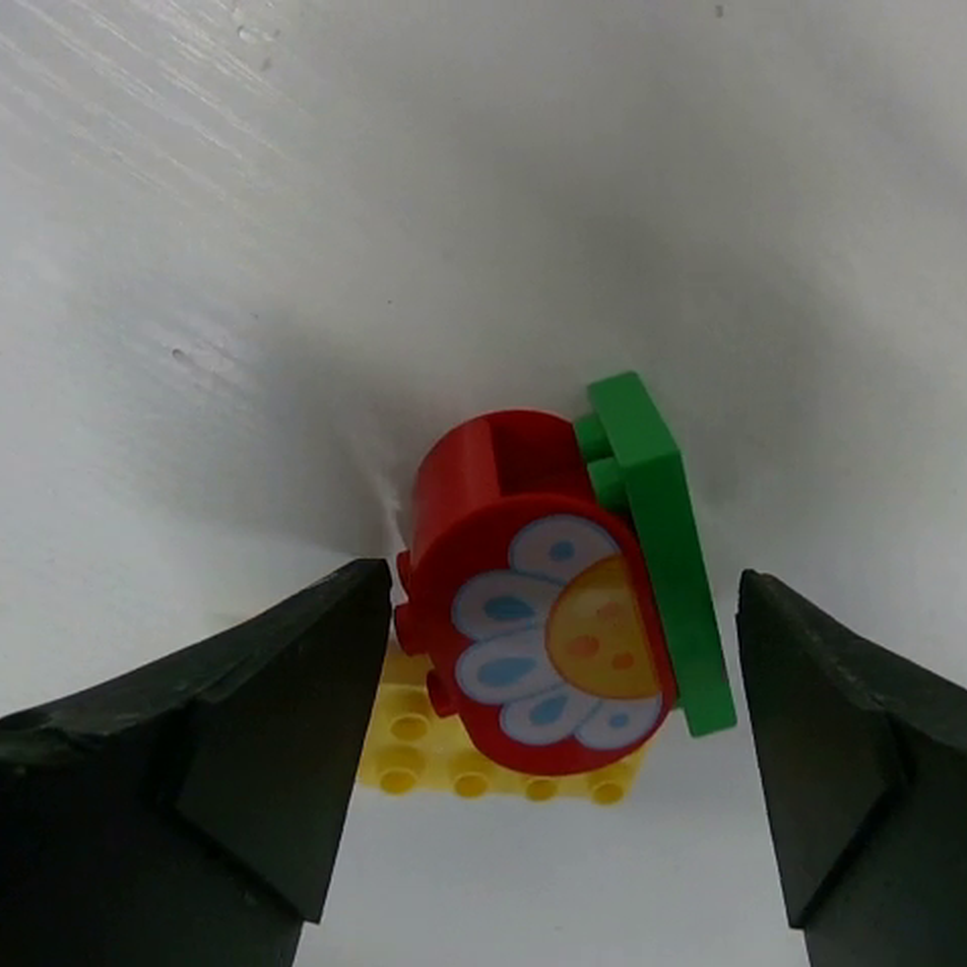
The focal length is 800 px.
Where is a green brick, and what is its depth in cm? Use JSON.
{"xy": [653, 537], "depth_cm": 12.6}
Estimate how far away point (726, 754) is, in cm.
20.8
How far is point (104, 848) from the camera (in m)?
0.063
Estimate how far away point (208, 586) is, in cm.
15.5
